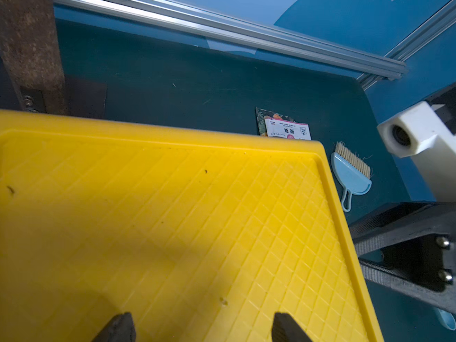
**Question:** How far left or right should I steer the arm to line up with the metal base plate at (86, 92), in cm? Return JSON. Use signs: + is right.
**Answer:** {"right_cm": -17.6}

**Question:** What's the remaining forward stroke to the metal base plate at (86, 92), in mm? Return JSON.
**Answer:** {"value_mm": 301}

